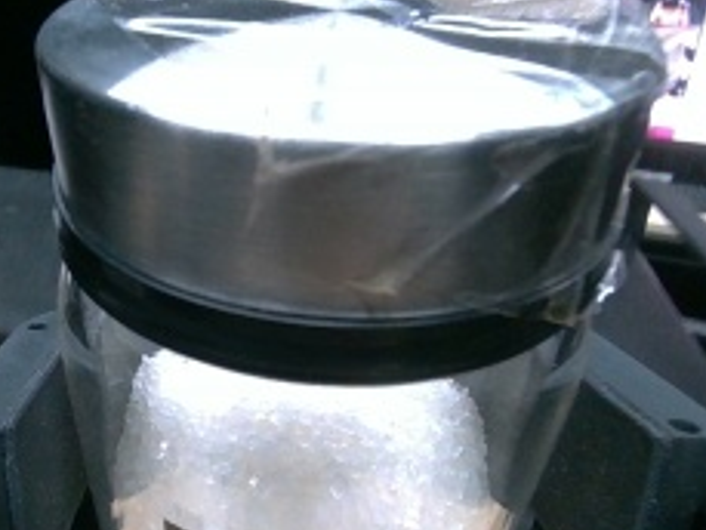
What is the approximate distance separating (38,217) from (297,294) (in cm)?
23.8

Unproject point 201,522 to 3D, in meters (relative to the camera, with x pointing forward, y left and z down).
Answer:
(0.064, 0.015, 0.026)

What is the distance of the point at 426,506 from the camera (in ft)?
0.21

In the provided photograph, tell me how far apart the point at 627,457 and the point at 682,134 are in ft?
6.21

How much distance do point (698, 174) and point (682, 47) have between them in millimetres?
320

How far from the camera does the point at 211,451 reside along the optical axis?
0.06 metres

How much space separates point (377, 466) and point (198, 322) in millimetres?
22

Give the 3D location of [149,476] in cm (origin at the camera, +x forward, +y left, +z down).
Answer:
(6.4, 2.0, 2.1)

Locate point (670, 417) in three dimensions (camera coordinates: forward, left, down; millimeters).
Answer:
(78, -33, 17)

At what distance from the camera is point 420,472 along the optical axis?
63 mm

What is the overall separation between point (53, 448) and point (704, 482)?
72 mm

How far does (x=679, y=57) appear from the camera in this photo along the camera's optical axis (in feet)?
5.79

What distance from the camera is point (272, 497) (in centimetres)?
6.1

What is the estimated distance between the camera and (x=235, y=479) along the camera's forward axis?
6.1 cm

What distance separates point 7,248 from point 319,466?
0.20 meters

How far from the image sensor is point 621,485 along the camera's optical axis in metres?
0.08

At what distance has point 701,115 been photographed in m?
1.76

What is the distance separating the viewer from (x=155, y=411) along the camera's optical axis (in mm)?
60
